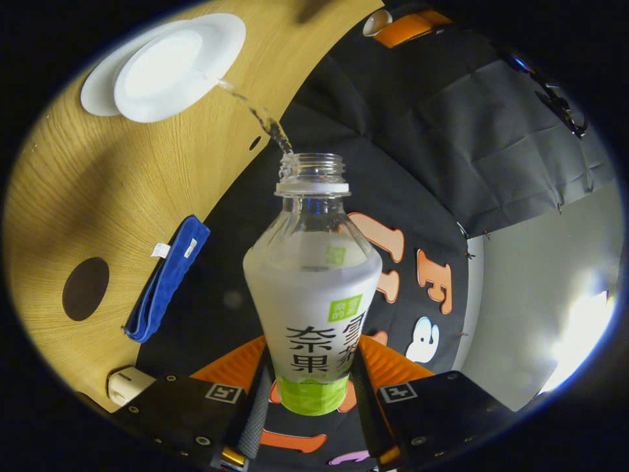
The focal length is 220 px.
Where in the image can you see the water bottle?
[314,288]

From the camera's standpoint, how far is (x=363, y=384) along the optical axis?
0.071m

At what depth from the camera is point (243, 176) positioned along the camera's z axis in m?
0.568

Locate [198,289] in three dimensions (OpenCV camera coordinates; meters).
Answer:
(-0.277, 0.144, 0.433)

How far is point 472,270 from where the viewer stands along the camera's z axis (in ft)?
3.573

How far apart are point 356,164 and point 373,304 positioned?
54.6 cm

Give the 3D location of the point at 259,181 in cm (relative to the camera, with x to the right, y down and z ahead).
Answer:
(-16.0, -18.0, 57.8)

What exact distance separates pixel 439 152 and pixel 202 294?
97.7 centimetres

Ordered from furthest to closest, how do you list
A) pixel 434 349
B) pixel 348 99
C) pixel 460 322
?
pixel 460 322 → pixel 434 349 → pixel 348 99

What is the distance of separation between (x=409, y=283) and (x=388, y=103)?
76.6 centimetres

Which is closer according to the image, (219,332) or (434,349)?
(219,332)

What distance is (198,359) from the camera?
1.182 feet

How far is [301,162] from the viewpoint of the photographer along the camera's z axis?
76mm

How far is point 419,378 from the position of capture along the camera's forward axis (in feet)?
0.199

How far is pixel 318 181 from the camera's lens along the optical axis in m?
0.074

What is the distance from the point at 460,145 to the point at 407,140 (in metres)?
0.245

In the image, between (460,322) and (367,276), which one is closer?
(367,276)

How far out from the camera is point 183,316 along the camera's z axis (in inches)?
15.49
